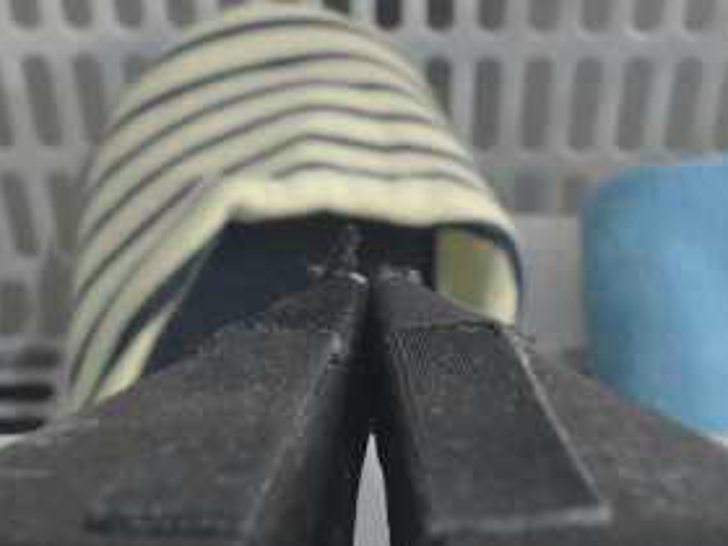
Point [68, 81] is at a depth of 53.9 cm.
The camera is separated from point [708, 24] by 52.8 cm.
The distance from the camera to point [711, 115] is 54.5 cm.
